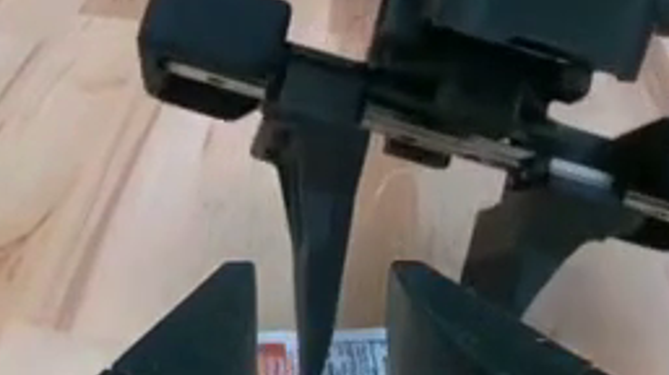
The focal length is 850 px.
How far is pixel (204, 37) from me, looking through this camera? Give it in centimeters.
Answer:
21.7 cm
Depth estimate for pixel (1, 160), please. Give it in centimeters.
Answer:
32.5 cm
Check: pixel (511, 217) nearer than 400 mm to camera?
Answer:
Yep
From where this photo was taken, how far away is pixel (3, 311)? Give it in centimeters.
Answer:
26.3 cm
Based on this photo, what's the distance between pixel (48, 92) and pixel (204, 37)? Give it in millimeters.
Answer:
179 mm
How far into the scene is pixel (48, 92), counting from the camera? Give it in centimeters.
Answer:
36.9 cm
